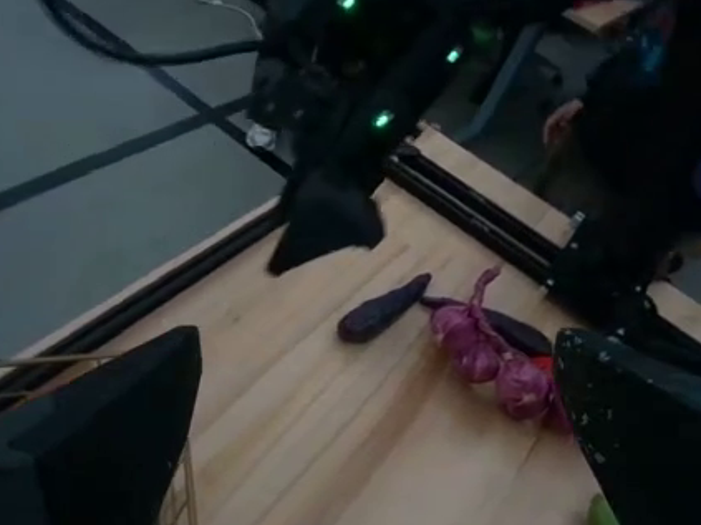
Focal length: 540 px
Tell me if the surface at column 161, row 90 is farther away than the surface at column 386, row 284. (yes/no)
=> yes
Where along the depth axis is the surface at column 204, row 169, counting from the camera? I need it in inches.
=> 79.3
Depth of the surface at column 406, row 240 from the viewer? I need it in inches.
=> 29.1
Going by depth from the camera, is the surface at column 176, row 221 the nearer one relative to the surface at column 222, row 340? (yes/no)
=> no
The surface at column 216, row 396 is how far from the camera? I need it in inches.
=> 20.1
what is distance between the surface at column 216, row 396 and the surface at column 406, row 240
I need it in inches.
=> 13.6
